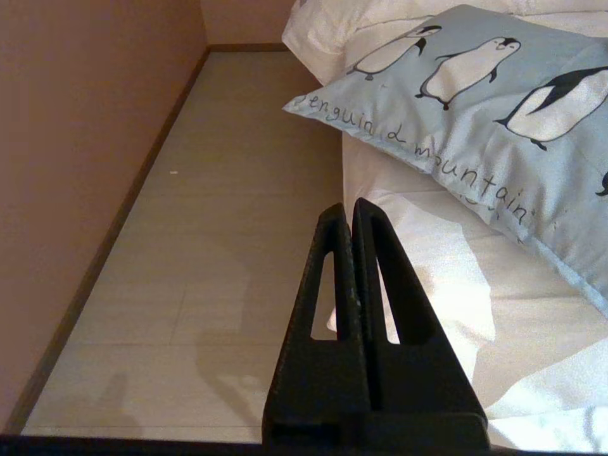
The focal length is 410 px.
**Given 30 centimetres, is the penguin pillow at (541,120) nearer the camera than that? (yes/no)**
No

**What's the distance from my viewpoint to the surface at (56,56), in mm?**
1038 millimetres from the camera.

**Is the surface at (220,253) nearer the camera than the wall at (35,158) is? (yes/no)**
No

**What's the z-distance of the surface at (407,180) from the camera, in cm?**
About 53.6 centimetres.

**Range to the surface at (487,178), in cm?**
I'd say 41.6 centimetres.

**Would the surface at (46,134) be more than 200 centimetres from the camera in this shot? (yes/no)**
No

